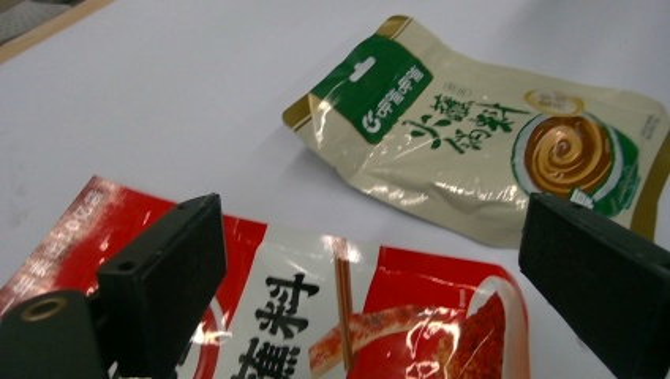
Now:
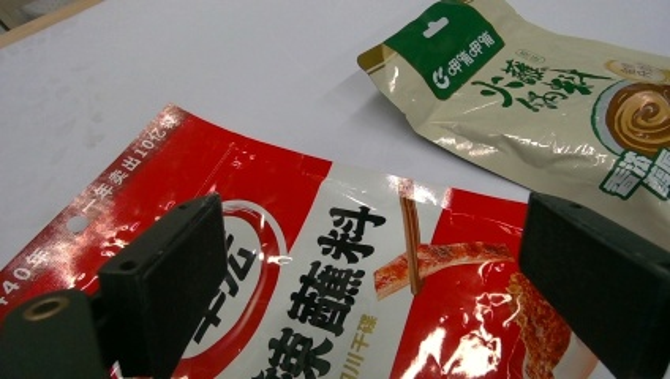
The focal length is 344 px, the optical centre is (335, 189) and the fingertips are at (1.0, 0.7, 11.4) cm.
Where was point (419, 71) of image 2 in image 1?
[348, 118]
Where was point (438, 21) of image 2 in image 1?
[365, 62]
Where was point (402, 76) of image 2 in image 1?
[329, 127]
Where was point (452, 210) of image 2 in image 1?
[386, 269]
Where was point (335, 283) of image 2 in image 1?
[273, 362]
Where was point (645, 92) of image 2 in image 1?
[559, 127]
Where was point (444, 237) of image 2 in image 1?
[377, 301]
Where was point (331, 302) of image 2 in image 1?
out of view
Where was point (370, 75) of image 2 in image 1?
[296, 131]
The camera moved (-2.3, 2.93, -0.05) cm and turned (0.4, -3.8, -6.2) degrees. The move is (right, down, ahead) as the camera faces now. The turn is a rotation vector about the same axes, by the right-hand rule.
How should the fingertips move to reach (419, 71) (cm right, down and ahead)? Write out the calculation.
Same point in image 1: (348, 118)
Lens distortion: small
With the camera's turn undone = (348, 118) rotated by (-0.4, 3.8, 6.2) degrees = (378, 123)
Disparity in y = 123 - 71 = 52 px
Pixels from centre = 123 - 189 = -66 px
Depth = (focal length * move down - pixels from centre * move ahead) / disparity = (344 * 2.93 - (-66) * (-0.05)) / 52 = (1007.92 - 3.3) / 52 = 1004.62 / 52 = 19.3 cm
Right of the camera = (x - centre x) * depth / focal length = (419 - 335) * 19.3 / 344 = 4.7 cm
Down from the camera = (y - centre y) * depth / focal length = (71 - 189) * 19.3 / 344 = -6.6 cm
Offset = (right, down, depth) - fingertips = (4.7, -6.6, 19.3) - (1.0, 0.7, 11.4) = (3.7, -7.3, 7.9) cm
Between the fingers? no
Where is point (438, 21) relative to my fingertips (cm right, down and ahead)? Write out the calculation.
Same point in image 1: (365, 62)
Lens distortion: small
With the camera's turn undone = (365, 62) rotated by (-0.4, 3.8, 6.2) degrees = (402, 69)
Disparity in y = 69 - 21 = 48 px
Pixels from centre = 69 - 189 = -120 px
Depth = (focal length * move down - pixels from centre * move ahead) / disparity = (344 * 2.93 - (-120) * (-0.05)) / 48 = (1007.92 - 6) / 48 = 1001.92 / 48 = 20.9 cm
Right of the camera ≈ 6.3 cm
Down from the camera ≈ -10.3 cm
Offset = (right, down, depth) - fingertips = (6.3, -10.3, 20.9) - (1.0, 0.7, 11.4) = (5.3, -11.0, 9.5) cm
Between the fingers? no
